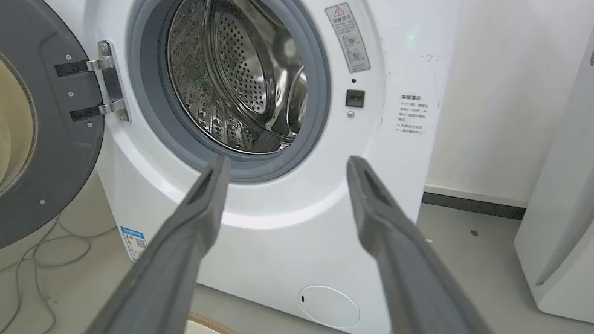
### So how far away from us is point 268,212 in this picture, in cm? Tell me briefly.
Looks like 51.0 cm.

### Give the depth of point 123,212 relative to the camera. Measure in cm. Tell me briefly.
It's 63.1 cm away.

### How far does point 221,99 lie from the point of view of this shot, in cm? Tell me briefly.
The camera is 83.9 cm from point 221,99.

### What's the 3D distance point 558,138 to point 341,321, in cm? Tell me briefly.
roughly 57.0 cm

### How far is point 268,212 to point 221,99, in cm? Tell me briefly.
Around 45.8 cm.

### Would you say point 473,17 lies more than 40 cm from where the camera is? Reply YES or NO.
YES

